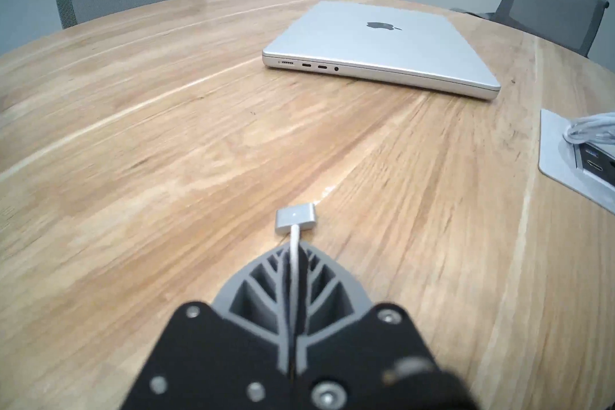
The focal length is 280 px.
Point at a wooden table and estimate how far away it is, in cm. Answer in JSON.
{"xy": [126, 160], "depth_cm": 16.5}
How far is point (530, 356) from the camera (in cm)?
8.3
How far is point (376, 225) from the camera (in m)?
0.13
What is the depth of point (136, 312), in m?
0.10
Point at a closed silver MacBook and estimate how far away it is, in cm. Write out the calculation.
Position in the image: (383, 41)
Endpoints: (285, 30), (482, 59)
Size in the image = sqrt((482 - 285)**2 + (59 - 30)**2) = 199 px
Real size ~ 21.8 cm
Depth = focal length * real size / size in the image = 280 * 21.8 / 199 = 30.7 cm
